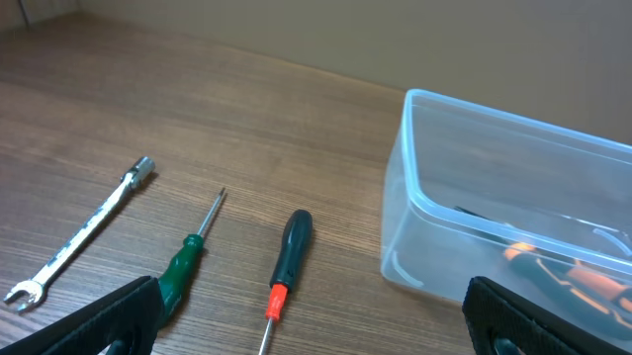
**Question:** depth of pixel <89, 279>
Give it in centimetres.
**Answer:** 21.9 cm.

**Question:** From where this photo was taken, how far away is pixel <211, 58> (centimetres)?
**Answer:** It's 53.2 cm away.

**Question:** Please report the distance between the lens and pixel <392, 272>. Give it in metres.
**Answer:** I'd estimate 0.254 m.

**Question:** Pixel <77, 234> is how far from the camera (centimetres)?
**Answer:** 23.9 cm.

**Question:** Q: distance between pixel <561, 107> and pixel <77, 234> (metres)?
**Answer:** The distance is about 0.696 m.

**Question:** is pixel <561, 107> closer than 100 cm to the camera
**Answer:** yes

